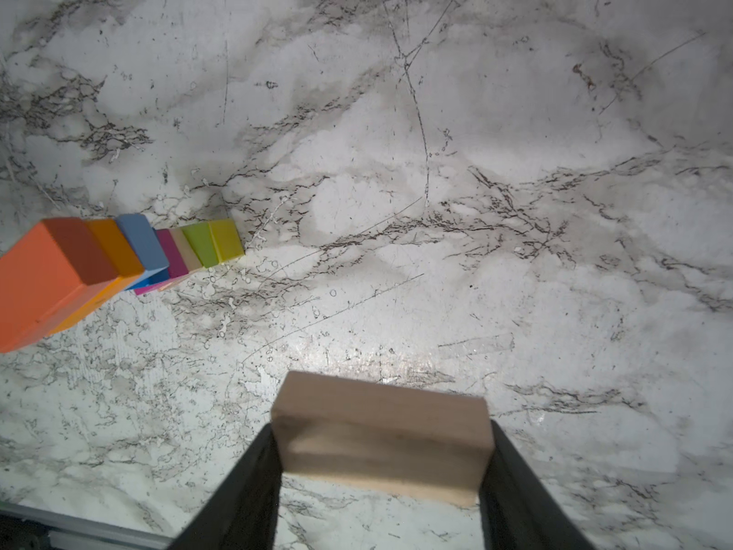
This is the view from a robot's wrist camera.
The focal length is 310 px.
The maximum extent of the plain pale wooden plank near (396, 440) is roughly 58mm.
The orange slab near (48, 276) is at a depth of 124mm.
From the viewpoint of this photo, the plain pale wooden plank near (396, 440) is 80mm away.
